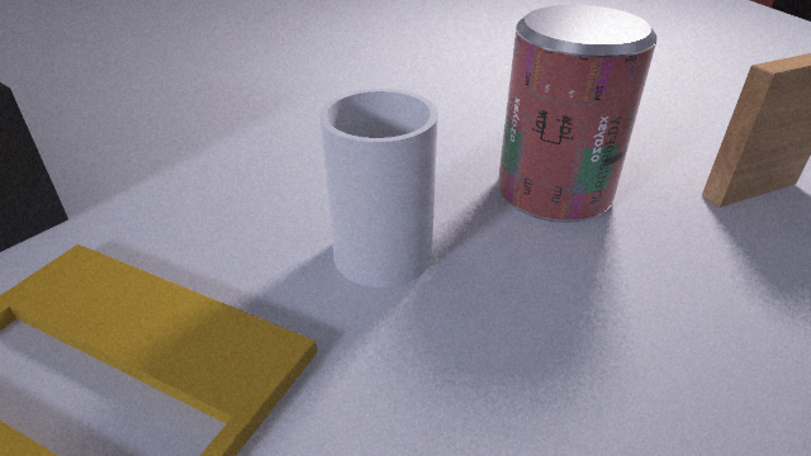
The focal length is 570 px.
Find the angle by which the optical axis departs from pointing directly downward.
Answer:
52°
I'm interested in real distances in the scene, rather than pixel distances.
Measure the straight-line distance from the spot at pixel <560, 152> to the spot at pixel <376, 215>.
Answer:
11.4 cm
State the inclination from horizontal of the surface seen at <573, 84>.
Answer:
90°
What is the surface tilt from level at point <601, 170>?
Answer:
90°
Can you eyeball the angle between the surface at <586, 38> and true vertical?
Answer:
89°
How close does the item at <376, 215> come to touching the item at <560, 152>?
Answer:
6.2 cm
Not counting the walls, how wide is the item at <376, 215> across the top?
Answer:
4.9 cm
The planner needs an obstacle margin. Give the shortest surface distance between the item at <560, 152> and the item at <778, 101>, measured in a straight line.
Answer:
5.8 cm
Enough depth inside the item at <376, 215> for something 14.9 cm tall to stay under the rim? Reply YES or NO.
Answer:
NO
